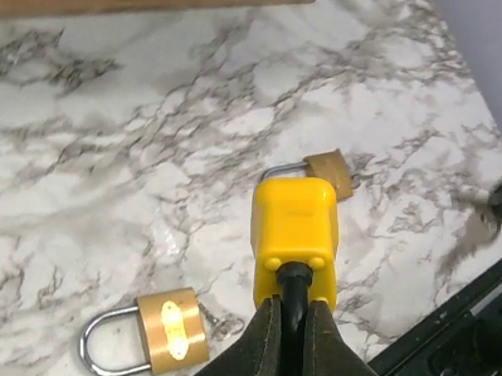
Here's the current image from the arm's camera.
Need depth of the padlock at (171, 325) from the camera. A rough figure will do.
About 41 cm

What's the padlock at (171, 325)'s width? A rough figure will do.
About 6 cm

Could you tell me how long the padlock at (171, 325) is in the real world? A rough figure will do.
About 10 cm

